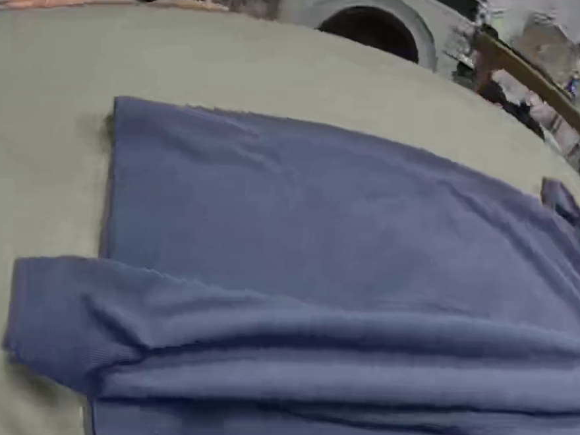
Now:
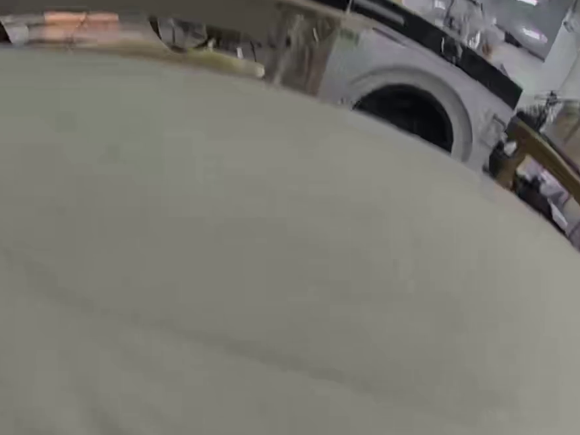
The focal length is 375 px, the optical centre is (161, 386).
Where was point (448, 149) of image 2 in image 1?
[417, 62]
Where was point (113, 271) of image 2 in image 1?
[91, 104]
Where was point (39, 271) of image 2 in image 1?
[41, 110]
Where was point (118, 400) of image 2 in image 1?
[97, 151]
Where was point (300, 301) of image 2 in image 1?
[228, 110]
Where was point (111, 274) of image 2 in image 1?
[90, 106]
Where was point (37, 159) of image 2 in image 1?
[31, 65]
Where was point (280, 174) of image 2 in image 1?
[219, 56]
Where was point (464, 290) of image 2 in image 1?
[388, 120]
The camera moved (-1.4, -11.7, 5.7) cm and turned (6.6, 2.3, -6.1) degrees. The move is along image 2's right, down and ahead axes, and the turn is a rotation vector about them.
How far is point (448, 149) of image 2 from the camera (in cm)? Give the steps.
In image 1: (417, 62)
Lens distortion: too large to triangulate
Depth ≈ 74.5 cm
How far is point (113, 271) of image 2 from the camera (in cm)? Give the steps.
In image 1: (91, 104)
Lens distortion: too large to triangulate
Depth ≈ 16.8 cm
